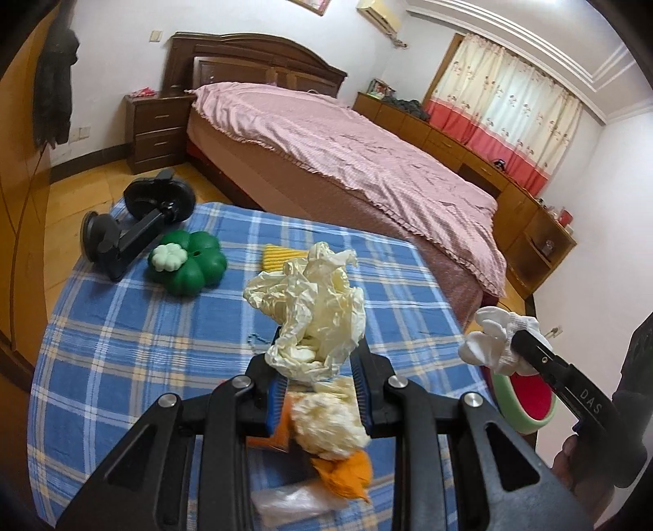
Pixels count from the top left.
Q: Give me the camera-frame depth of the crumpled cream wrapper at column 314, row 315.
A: 0.10 metres.
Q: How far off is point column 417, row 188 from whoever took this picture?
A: Looks like 1.03 metres.
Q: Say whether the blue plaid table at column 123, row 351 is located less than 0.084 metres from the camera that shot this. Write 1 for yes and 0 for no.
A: 0
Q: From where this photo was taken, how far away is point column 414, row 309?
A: About 0.35 metres from the camera.
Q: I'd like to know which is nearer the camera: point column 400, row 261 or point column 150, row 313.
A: Point column 150, row 313 is in front.
